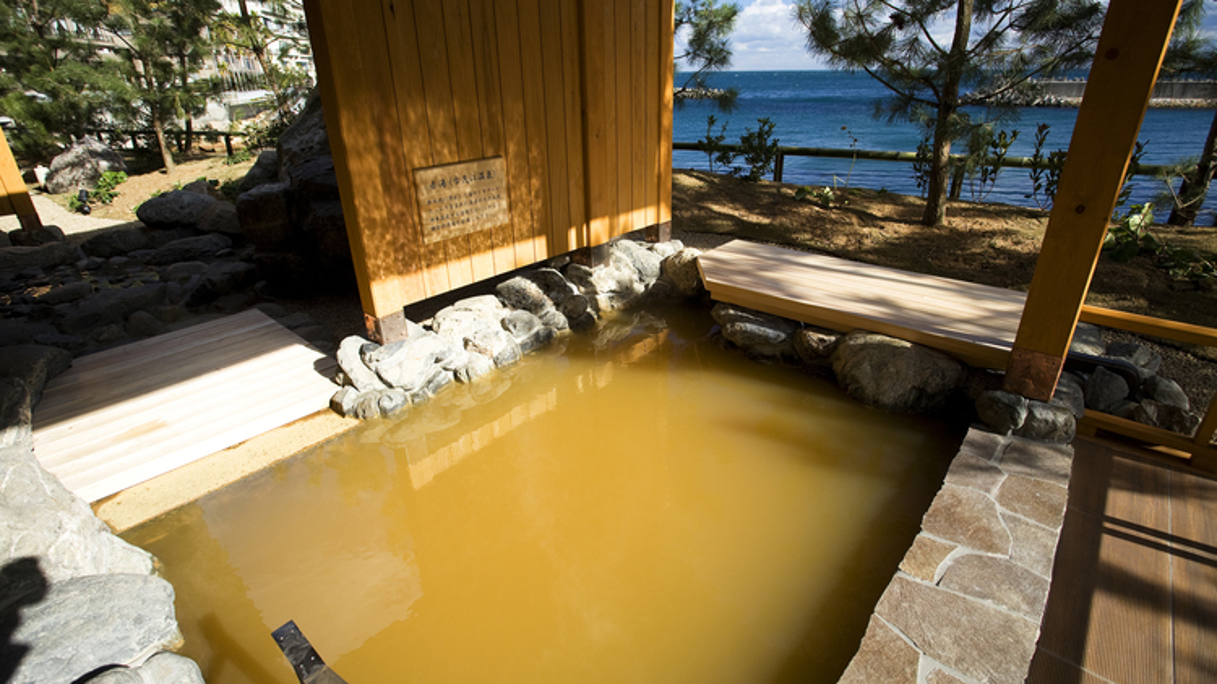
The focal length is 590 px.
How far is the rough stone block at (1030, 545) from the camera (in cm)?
244.3
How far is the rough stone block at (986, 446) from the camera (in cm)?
308.8
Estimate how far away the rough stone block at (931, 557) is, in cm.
241.4
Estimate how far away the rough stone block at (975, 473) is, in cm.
287.3
